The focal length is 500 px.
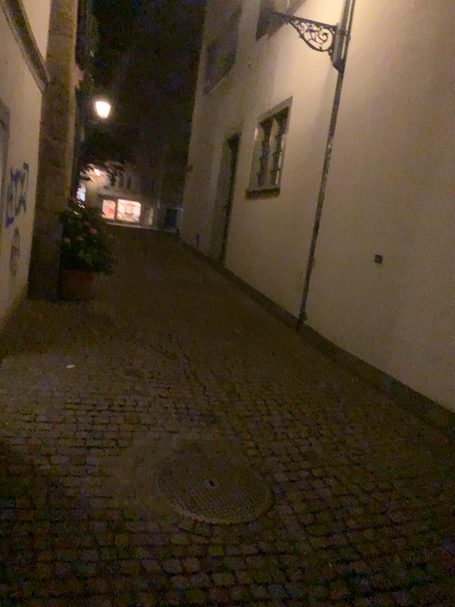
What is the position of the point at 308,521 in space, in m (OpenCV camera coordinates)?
(0.45, 1.23, 2.76)

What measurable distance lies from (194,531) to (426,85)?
13.4 ft

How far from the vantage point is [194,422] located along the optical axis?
3.75 m

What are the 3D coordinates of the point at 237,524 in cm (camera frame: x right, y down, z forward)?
(5, 120, 266)

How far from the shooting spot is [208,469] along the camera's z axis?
3.14 metres

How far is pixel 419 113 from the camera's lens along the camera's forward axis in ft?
14.8

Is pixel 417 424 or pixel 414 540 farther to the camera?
pixel 417 424

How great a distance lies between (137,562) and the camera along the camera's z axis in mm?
2256

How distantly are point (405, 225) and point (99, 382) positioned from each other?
119 inches

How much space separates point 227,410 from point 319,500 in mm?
1244

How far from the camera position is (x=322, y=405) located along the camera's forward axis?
14.1 ft

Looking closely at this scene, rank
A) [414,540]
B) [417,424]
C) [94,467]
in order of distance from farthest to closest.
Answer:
1. [417,424]
2. [94,467]
3. [414,540]

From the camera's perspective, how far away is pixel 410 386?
14.6 ft

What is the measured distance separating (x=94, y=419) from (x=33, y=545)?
4.25 ft

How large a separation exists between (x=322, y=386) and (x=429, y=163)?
7.22 ft

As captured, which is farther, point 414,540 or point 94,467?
point 94,467

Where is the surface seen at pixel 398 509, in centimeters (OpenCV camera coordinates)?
(99, 123, 291)

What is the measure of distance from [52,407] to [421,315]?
3.05 metres

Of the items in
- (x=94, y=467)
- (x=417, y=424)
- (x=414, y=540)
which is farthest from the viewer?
(x=417, y=424)

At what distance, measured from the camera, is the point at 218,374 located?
189 inches

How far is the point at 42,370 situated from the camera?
4.18 meters

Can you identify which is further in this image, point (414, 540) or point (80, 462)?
point (80, 462)

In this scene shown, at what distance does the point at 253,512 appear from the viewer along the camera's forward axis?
9.14 feet
